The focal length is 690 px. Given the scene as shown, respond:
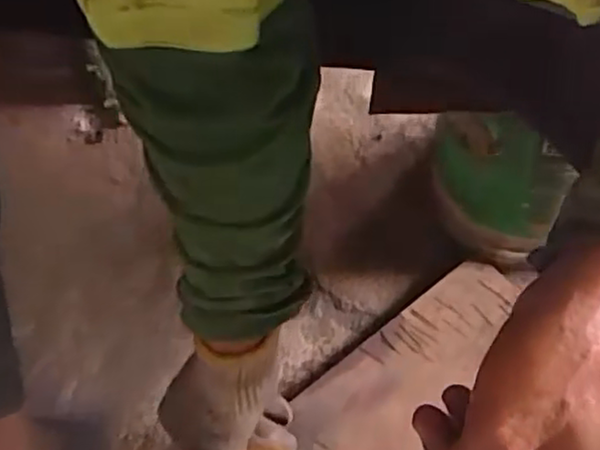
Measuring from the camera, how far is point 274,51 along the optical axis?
34.5cm

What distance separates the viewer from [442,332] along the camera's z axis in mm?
591

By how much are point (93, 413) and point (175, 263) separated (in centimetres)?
16.1

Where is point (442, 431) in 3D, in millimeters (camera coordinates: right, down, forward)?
(58, 84, 268)

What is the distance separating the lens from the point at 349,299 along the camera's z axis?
64.3 centimetres

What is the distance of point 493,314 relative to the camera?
59.3cm

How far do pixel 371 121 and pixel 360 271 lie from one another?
0.597 feet

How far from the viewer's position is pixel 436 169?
671mm

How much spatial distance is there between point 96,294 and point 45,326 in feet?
0.173

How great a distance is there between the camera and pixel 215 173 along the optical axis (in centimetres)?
39.4

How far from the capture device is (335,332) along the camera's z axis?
2.064 feet

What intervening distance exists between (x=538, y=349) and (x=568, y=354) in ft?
0.034

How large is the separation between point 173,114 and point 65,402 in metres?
0.378

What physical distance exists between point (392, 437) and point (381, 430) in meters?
0.011

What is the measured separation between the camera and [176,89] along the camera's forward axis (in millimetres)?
352

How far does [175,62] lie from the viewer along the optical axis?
0.344 meters

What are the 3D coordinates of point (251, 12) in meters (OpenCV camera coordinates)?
(-0.018, -0.090, 0.318)

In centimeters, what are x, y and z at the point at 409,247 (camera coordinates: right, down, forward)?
(10.8, 2.3, 66.0)
